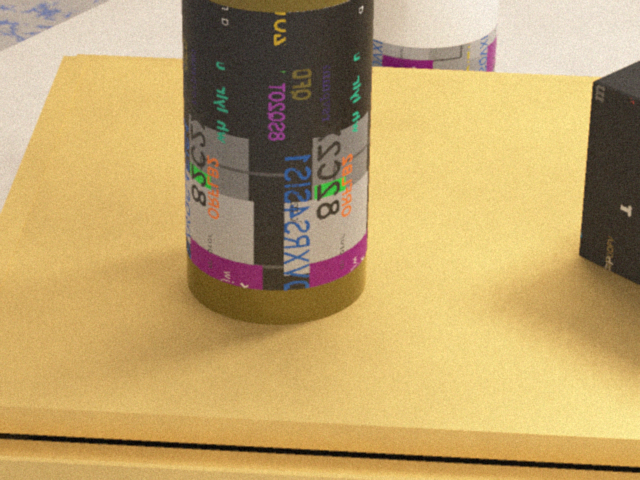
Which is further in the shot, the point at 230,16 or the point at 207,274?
the point at 207,274

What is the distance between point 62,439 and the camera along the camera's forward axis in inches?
36.82

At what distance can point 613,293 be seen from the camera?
87.5 centimetres

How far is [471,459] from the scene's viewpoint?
41.42 inches

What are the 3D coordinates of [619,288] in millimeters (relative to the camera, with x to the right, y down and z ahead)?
(115, 19, 878)

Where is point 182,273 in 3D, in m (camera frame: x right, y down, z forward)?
(-0.053, 0.013, 0.884)

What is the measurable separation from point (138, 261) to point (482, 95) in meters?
0.207

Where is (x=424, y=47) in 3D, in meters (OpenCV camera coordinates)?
(0.051, -0.094, 1.124)

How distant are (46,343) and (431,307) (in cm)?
14.5

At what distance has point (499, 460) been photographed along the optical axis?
1052 millimetres

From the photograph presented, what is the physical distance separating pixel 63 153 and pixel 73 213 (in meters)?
0.053

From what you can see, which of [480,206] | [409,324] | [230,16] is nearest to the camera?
[230,16]

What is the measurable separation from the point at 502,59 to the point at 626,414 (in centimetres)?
68.4

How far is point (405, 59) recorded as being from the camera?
3.701 ft

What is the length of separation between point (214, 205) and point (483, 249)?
0.124 metres

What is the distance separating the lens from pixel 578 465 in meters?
1.049

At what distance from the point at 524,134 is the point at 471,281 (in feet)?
0.421

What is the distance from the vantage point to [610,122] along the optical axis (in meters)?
0.861

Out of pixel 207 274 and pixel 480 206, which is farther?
pixel 480 206

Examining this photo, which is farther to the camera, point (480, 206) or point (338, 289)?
point (480, 206)

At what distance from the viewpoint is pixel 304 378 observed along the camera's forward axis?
82.1 centimetres

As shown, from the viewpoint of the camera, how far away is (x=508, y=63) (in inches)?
57.45

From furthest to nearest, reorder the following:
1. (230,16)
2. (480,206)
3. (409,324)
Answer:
(480,206)
(409,324)
(230,16)
